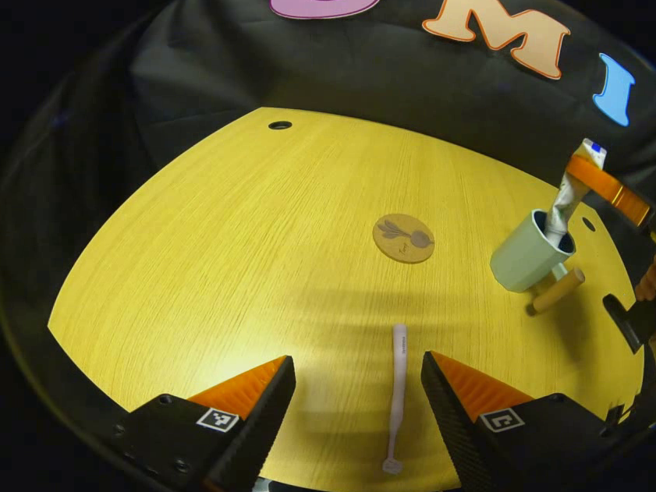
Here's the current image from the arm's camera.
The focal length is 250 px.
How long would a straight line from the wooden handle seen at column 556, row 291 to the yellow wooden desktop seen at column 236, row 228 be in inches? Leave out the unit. 14
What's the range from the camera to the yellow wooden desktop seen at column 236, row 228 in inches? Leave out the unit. 10
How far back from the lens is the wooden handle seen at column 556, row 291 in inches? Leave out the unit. 7
